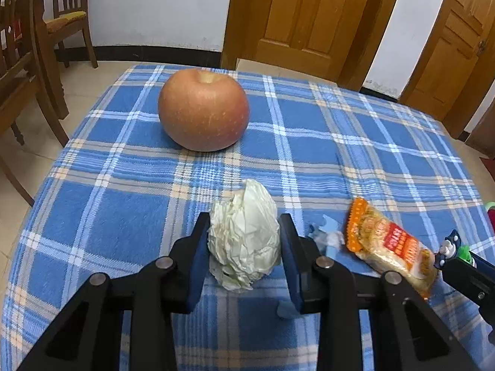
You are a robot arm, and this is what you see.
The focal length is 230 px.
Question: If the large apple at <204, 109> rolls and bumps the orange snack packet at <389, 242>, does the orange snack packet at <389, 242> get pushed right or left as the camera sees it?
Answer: right

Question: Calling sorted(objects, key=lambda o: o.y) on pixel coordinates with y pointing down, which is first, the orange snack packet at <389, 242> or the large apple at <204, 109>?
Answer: the large apple

